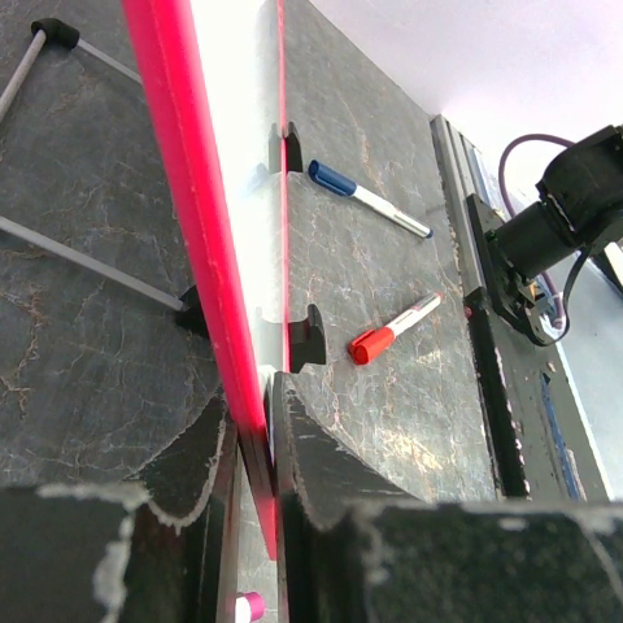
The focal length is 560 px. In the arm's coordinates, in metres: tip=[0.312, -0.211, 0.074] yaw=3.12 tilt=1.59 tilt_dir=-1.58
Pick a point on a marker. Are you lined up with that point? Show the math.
Marker: pixel (327, 178)
Spot straight below the gripper: (141, 480)
Error right in the picture: about 0.108 m
Error up in the picture: about 0.259 m
Picture right, in the arm's axes = (cos(yaw), sin(yaw)) = (cos(3.12), sin(3.12)) = (-1.000, 0.022)
Picture up, in the arm's axes = (-sin(yaw), cos(yaw)) = (-0.022, -1.000)
Move = error right * picture right + error up * picture up = 0.108 * (-1.000, 0.022) + 0.259 * (-0.022, -1.000) = (-0.114, -0.257) m
Goal = tip + move = (0.312, -0.211) + (-0.114, -0.257) = (0.198, -0.468) m
Length of the move = sqrt((-0.114)^2 + (-0.257)^2) = 0.281 m
Lined up (within 0.02 m)? 0.281 >= 0.02, so no
